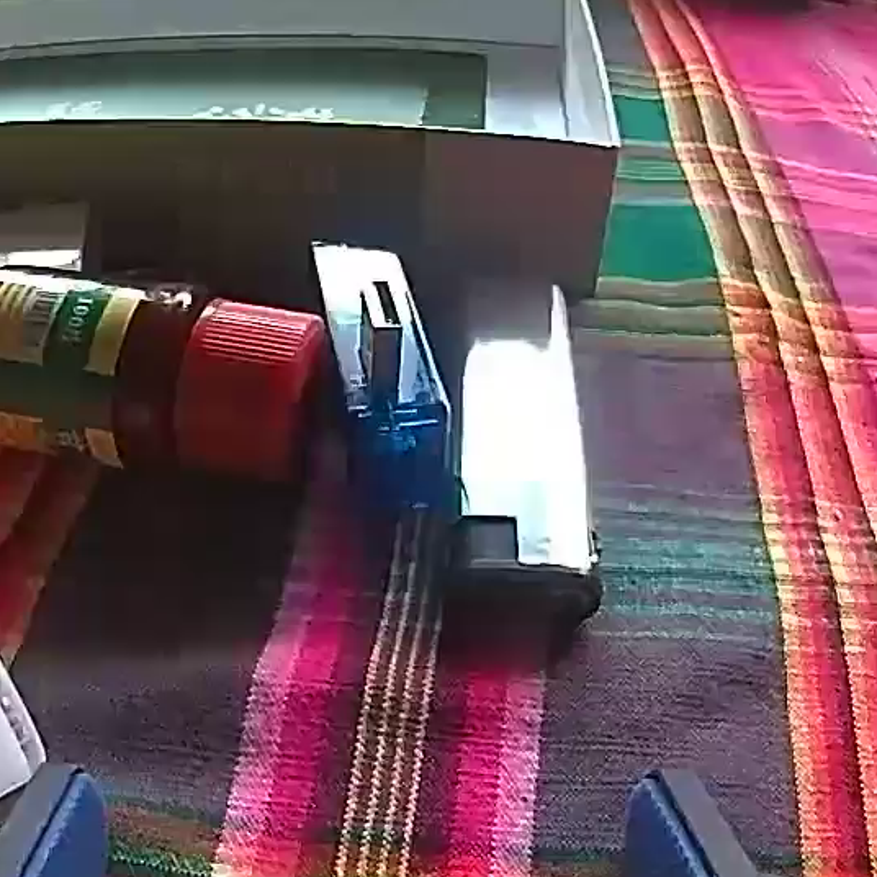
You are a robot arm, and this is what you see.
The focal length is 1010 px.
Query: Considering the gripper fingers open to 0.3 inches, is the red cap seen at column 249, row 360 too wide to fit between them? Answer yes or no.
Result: Yes.
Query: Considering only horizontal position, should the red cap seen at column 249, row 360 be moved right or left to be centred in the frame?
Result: Right.
